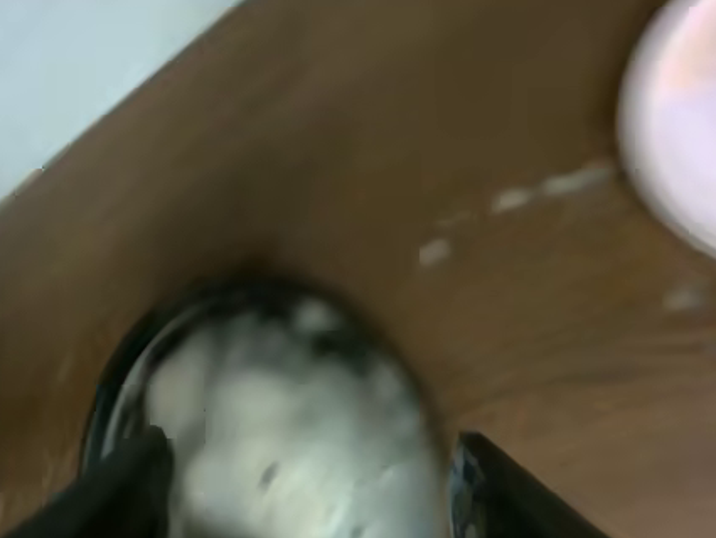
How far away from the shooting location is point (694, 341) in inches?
12.12

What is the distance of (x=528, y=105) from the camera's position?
1.188ft

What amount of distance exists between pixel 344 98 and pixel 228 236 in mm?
152

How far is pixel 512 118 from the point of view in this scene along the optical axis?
0.365 meters

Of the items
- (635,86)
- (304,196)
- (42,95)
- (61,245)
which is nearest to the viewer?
(635,86)

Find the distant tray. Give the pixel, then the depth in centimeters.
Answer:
[118,381], 49.5 centimeters

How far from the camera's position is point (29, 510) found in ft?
1.794

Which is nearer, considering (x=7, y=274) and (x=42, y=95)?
(x=42, y=95)

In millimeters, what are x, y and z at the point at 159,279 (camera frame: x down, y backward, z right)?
(9, -497, -187)

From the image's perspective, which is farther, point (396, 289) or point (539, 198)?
point (396, 289)

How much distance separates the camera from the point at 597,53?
1.137 ft

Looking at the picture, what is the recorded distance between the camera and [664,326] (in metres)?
0.315

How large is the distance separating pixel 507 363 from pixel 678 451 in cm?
9.5

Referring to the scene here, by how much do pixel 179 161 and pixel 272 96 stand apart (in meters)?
0.114

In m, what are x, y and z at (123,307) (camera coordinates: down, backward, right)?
(0.038, -0.515, -0.229)

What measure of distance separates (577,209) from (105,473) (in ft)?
1.060

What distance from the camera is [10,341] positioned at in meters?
0.597

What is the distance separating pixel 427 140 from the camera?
391 mm
